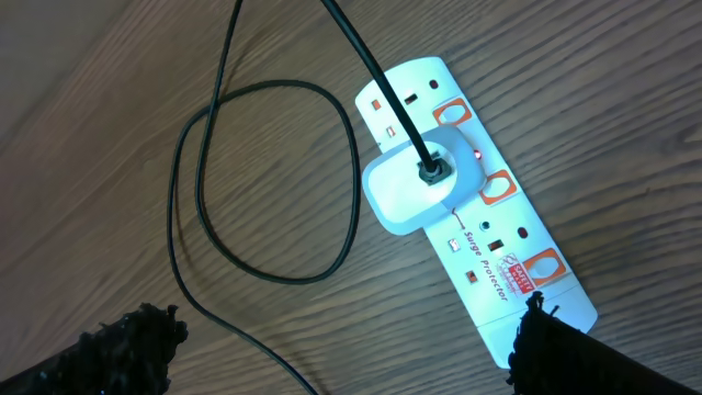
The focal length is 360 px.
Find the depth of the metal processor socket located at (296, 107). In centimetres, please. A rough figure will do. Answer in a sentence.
The camera can't see the metal processor socket from here.
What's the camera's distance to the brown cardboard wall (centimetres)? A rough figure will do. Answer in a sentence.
I can't spot any brown cardboard wall.
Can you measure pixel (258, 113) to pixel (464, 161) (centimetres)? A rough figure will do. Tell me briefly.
20 cm
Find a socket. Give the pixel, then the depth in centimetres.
(490, 261), 22 cm
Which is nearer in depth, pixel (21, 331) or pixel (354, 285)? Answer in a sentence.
The nearer one is pixel (354, 285).
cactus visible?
no
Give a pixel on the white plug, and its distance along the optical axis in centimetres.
(411, 188), 21 cm
